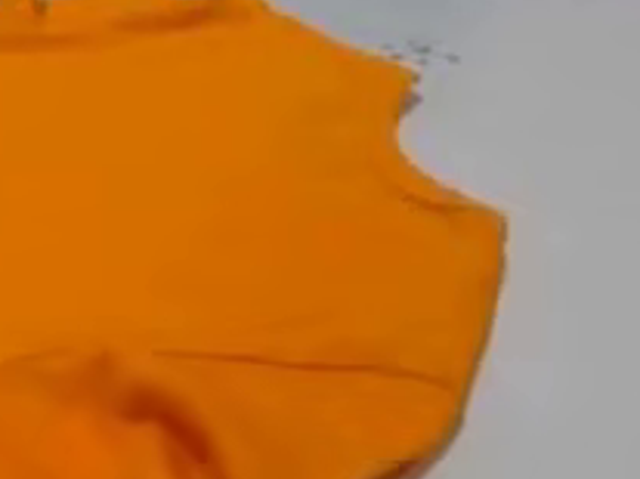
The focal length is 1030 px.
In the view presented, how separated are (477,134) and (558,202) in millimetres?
70

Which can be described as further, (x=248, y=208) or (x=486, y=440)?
(x=248, y=208)

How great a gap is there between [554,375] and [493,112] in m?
0.210

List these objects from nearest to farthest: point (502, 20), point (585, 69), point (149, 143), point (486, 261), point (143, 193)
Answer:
1. point (486, 261)
2. point (143, 193)
3. point (149, 143)
4. point (585, 69)
5. point (502, 20)

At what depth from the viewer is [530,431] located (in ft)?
0.921

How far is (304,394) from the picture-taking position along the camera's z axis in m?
0.274

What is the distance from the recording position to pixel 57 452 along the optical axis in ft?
0.788

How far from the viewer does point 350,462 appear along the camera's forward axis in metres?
0.250

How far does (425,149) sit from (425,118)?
0.112 feet

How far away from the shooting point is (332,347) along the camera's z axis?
30.3 cm

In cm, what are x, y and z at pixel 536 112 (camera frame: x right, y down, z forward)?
(9.3, -5.5, 49.6)

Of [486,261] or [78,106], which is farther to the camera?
[78,106]

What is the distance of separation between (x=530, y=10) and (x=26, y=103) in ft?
1.048

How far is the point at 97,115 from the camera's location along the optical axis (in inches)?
18.12

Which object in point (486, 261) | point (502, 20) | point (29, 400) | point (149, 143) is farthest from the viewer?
point (502, 20)

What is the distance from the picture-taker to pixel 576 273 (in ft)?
1.185

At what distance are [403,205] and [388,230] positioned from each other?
0.021 m

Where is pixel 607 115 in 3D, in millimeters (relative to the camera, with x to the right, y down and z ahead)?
(123, -53, 496)

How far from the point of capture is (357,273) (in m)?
0.343

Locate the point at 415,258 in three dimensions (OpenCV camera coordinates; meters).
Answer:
(0.030, 0.007, 0.353)

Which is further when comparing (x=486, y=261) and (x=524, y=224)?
(x=524, y=224)

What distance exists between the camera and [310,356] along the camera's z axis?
0.296m

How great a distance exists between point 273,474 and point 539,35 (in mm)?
422
